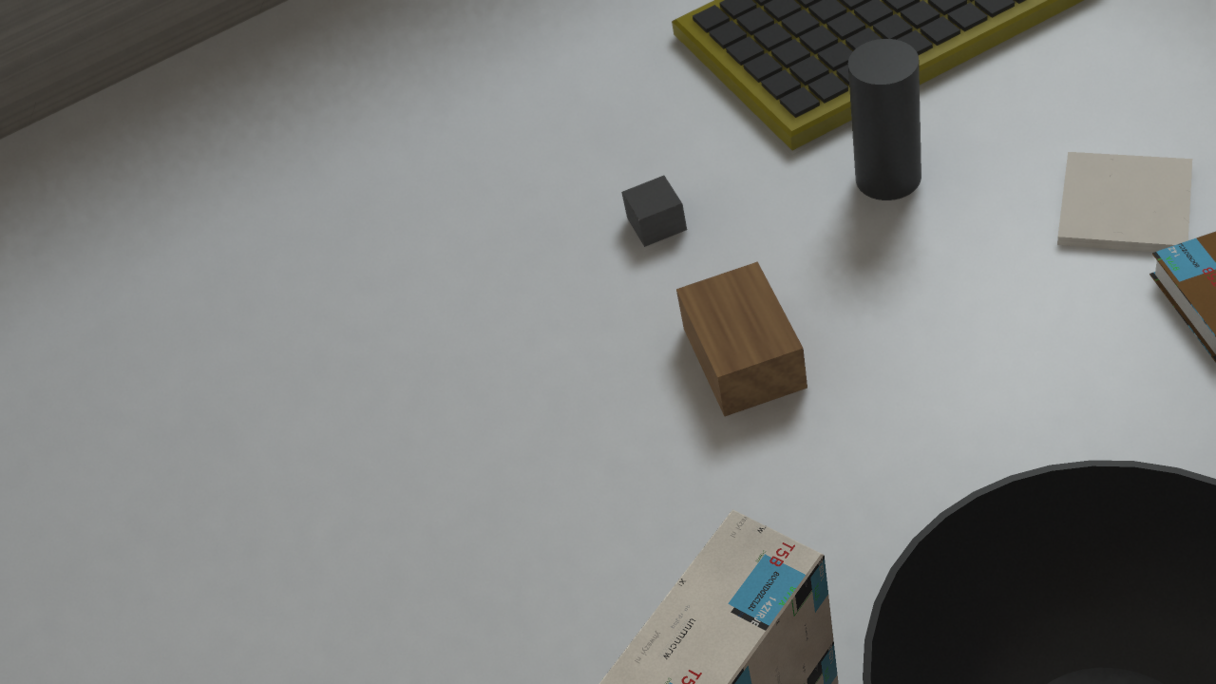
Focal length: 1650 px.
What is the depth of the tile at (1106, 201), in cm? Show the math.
True size ~ 6.2 cm
Edge pixels: (1062, 199), (1189, 206)
Size in pixels = sqrt((1189 - 1062)**2 + (206 - 199)**2) = 127 px
Distance from the camera = focal length * true size / size in pixels = 1650 * 6.2 / 127 = 80.6 cm
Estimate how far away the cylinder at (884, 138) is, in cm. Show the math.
True size ~ 8.7 cm
Edge pixels: (883, 39), (886, 199)
Size in pixels = sqrt((886 - 883)**2 + (199 - 39)**2) = 160 px
Distance from the camera = focal length * true size / size in pixels = 1650 * 8.7 / 160 = 89.7 cm
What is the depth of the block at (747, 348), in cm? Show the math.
True size ~ 6.8 cm
Edge pixels: (714, 276), (771, 399)
Size in pixels = sqrt((771 - 714)**2 + (399 - 276)**2) = 136 px
Distance from the camera = focal length * true size / size in pixels = 1650 * 6.8 / 136 = 82.5 cm
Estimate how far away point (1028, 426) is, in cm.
76.7
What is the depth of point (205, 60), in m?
1.053
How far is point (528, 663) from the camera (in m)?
0.727
